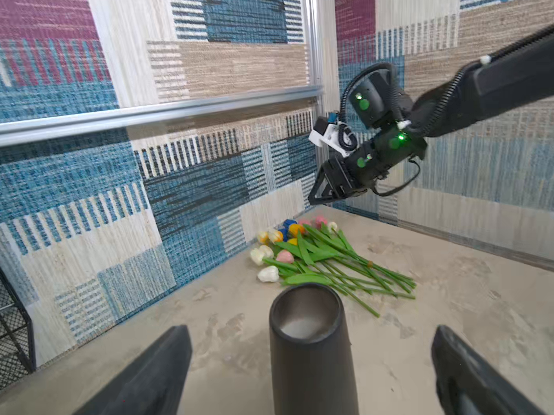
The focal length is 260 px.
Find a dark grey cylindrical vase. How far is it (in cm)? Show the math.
Location: (311, 347)
Edges: (271, 363), (351, 356)
Span in pixels = √((351 - 271)² + (363 - 356)²) = 80 px
Actual span ≈ 7.1 cm
Distance from the camera = focal length × actual span / span in pixels = 260 × 7.1 / 80 = 23.1 cm
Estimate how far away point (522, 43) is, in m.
0.29
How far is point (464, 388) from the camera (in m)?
0.08
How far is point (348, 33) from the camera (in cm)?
76.3
